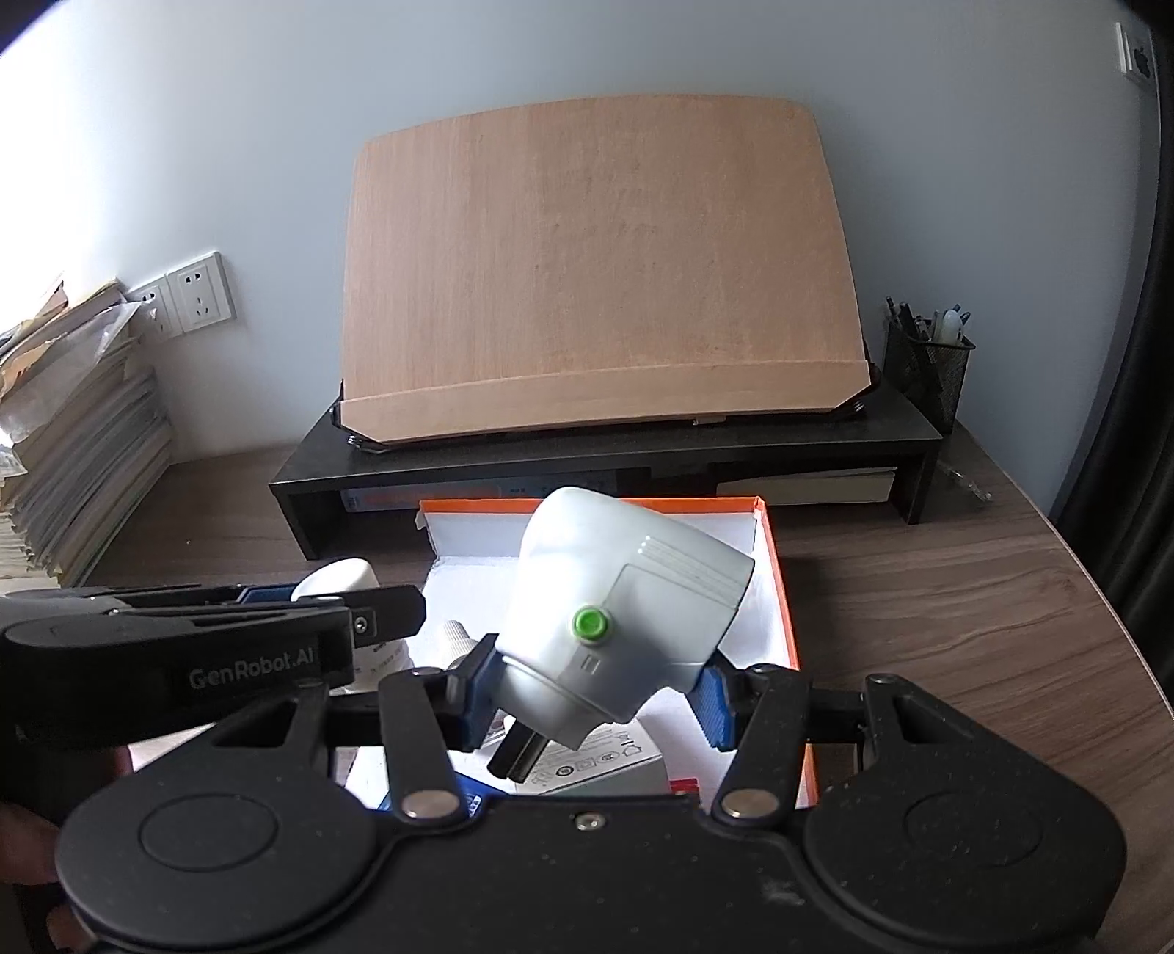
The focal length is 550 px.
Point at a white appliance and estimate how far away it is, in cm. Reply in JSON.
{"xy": [624, 617], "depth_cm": 11.5}
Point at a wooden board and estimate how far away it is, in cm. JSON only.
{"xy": [602, 272], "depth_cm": 36.6}
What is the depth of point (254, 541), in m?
0.443
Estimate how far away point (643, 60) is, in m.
0.353
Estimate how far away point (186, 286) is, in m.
0.467
